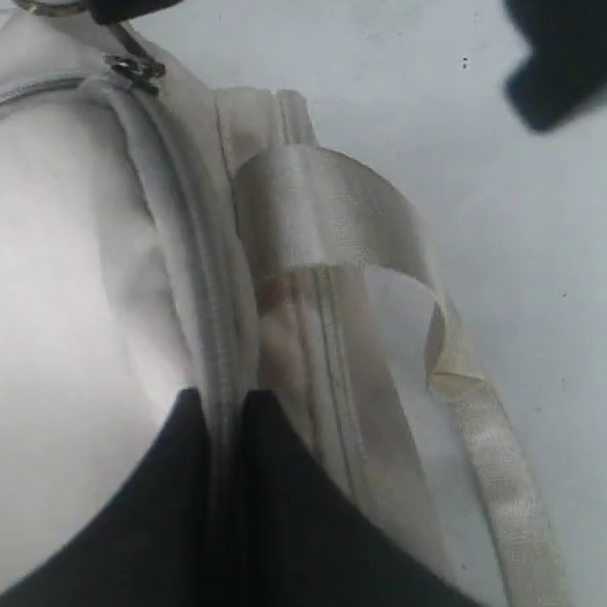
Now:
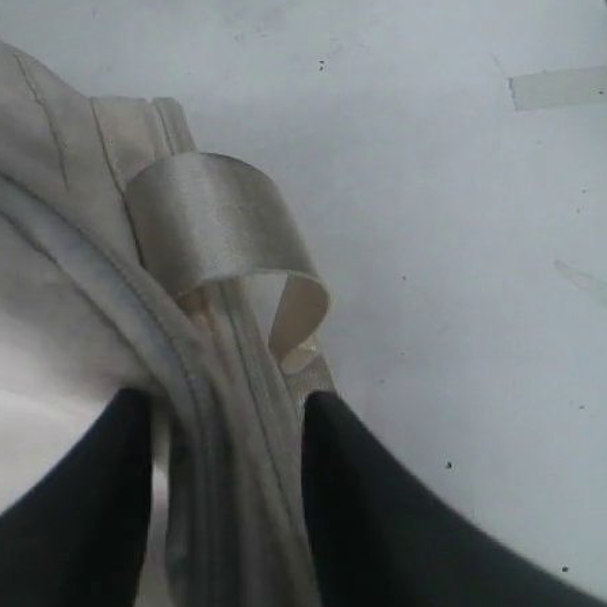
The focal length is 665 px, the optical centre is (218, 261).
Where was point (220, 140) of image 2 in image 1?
[351, 144]
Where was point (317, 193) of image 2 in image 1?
[460, 200]
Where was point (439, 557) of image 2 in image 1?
on the gripper
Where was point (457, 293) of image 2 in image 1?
out of view
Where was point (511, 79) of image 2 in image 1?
out of view
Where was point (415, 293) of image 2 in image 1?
[576, 313]
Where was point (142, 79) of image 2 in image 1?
[270, 82]
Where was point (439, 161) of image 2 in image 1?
[602, 168]
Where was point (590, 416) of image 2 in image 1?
out of view
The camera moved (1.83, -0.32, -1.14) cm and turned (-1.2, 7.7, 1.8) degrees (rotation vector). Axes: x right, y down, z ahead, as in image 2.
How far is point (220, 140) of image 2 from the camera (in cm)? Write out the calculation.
In image 1: (351, 144)
Lens distortion: small
Without the rotation = (351, 144) rotated by (1.2, -7.7, -1.8) degrees = (256, 129)
Disparity in x = 256 − 220 = 36 px
Pixels from centre = 256 − 218 = 38 px
Depth = (focal length × move right − pixels from centre × move ahead) / disparity = (665 × 1.83 − 38 × (-1.14)) / 36 = (1216.95 − (-43.32)) / 36 = 1260.27 / 36 = 35.0 cm
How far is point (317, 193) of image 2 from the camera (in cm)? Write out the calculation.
In image 1: (460, 200)
Lens distortion: small
Without the rotation = (460, 200) rotated by (1.2, -7.7, -1.8) degrees = (361, 183)
Disparity in x = 361 − 317 = 44 px
Pixels from centre = 361 − 218 = 143 px
Depth = (focal length × move right − pixels from centre × move ahead) / disparity = (665 × 1.83 − 143 × (-1.14)) / 44 = (1216.95 − (-163.02)) / 44 = 1379.97 / 44 = 31.4 cm
